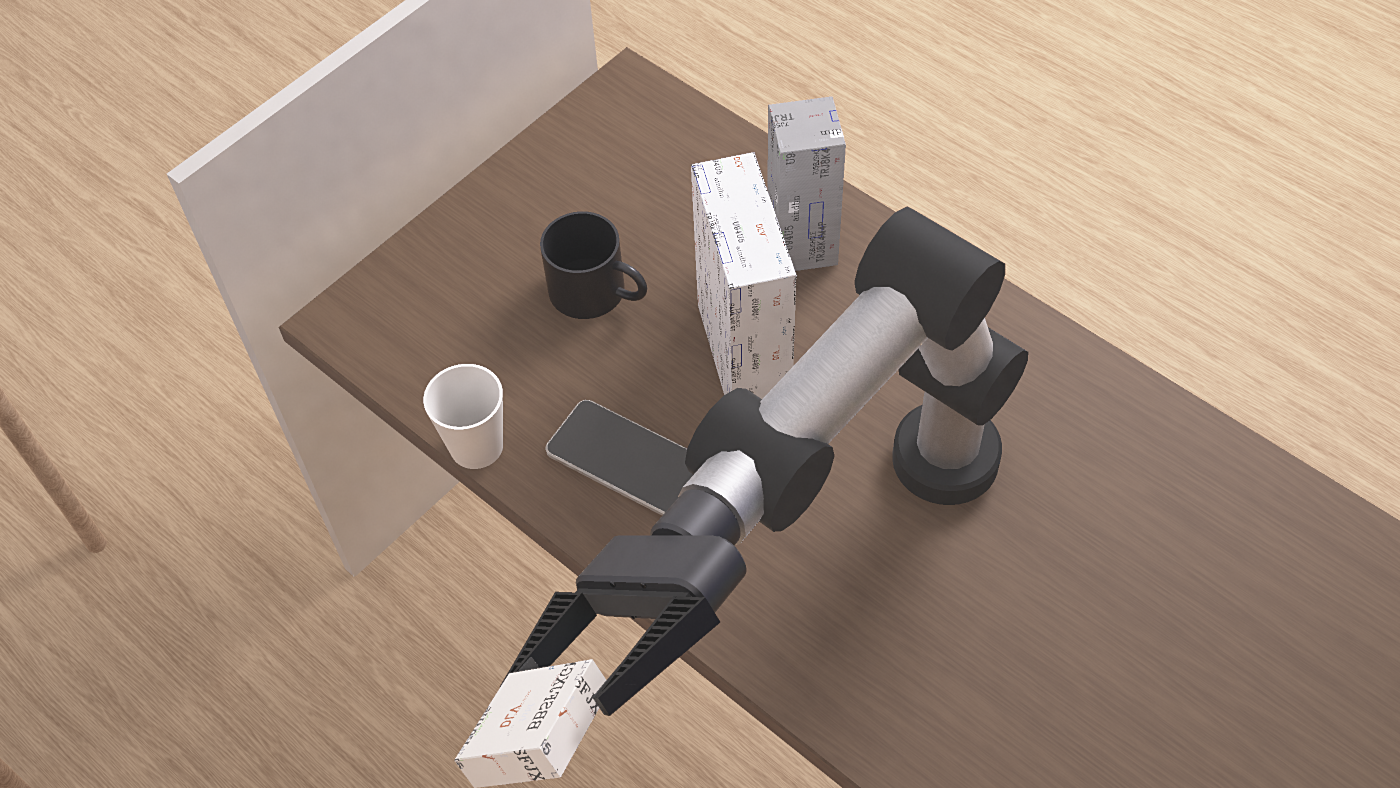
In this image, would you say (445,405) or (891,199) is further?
(891,199)

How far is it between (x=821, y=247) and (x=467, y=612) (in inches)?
33.19

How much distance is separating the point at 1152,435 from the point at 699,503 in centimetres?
62.0

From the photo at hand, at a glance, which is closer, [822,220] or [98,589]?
[822,220]

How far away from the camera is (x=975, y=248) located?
1240 millimetres

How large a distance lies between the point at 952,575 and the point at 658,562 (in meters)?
0.465

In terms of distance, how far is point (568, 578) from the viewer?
2286mm

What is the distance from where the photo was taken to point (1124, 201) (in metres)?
2.648

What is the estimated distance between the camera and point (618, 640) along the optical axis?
2.229 meters

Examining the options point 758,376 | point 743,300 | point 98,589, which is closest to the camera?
point 743,300

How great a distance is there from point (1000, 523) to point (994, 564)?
46 mm

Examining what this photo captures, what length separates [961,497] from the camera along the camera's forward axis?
5.153ft

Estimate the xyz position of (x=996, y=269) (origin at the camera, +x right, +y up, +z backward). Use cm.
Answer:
(22.9, 9.6, -124.0)

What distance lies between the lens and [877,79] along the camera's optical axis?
2821mm

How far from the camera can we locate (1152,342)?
248.6 cm

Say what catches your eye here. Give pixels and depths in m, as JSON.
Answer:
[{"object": "phone", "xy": [621, 455], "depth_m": 1.620}]

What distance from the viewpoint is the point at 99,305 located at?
8.496 feet

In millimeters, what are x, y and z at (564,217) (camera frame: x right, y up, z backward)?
(-144, 188, -1706)
